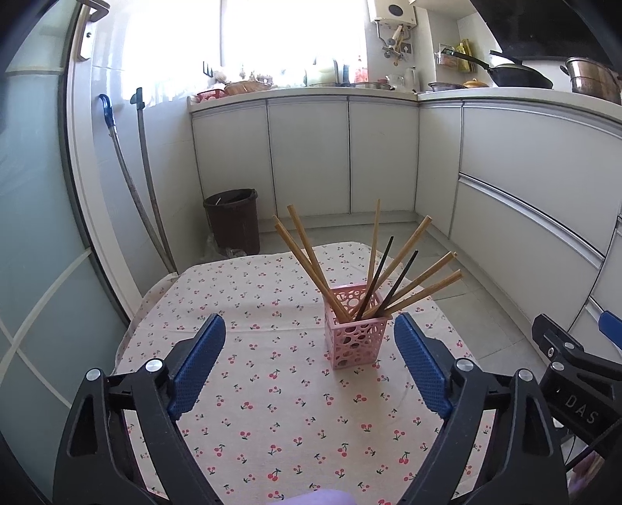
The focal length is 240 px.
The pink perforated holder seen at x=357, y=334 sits 11 inches from the camera.
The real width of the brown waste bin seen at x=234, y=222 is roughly 9 inches.
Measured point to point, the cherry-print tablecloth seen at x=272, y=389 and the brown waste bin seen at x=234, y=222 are 32 inches apart.
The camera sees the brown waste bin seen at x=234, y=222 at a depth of 39 inches.
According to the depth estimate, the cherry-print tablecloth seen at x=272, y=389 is 12 inches from the camera.
